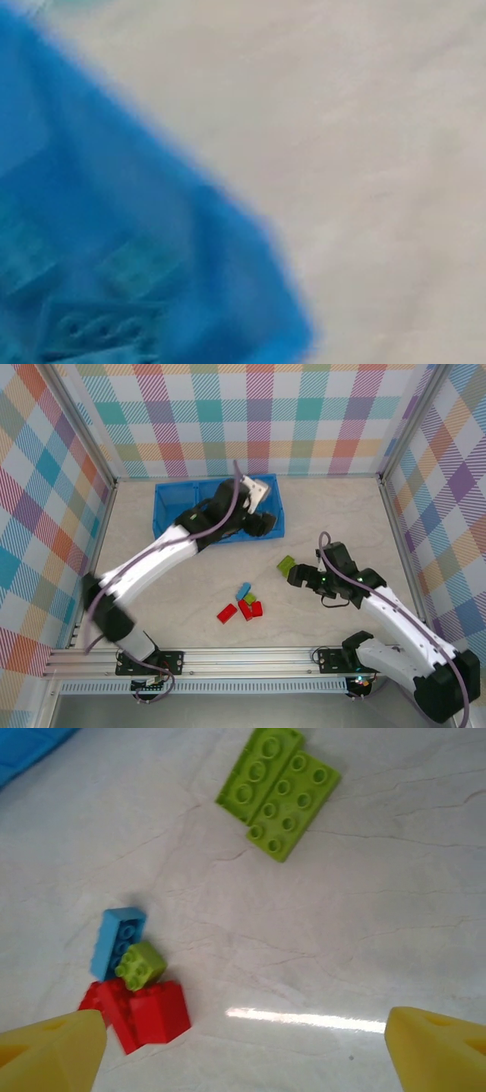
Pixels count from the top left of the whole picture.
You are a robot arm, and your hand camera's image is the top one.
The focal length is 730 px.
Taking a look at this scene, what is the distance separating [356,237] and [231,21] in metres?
0.202

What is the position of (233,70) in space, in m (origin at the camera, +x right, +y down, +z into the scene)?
(-0.006, -0.077, 0.520)

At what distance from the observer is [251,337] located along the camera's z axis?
0.383 metres

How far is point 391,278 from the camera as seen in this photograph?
0.423m

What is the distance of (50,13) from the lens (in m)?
0.564

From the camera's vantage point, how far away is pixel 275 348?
0.338 meters

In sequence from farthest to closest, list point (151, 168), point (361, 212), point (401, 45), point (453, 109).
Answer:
point (401, 45) → point (453, 109) → point (361, 212) → point (151, 168)

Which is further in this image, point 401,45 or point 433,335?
point 401,45

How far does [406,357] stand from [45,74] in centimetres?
24.9

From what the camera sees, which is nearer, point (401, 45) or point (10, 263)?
point (10, 263)

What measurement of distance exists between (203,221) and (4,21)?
15.6cm

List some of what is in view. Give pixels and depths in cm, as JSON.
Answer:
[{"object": "light blue legos", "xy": [65, 346], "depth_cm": 38.2}]

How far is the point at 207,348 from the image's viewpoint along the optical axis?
395 mm

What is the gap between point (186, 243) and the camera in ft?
1.230

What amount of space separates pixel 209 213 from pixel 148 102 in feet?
0.644

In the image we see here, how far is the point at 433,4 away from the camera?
0.557m

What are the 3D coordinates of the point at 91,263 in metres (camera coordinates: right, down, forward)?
(-0.088, 0.048, 0.428)

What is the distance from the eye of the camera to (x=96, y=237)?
17.24 inches
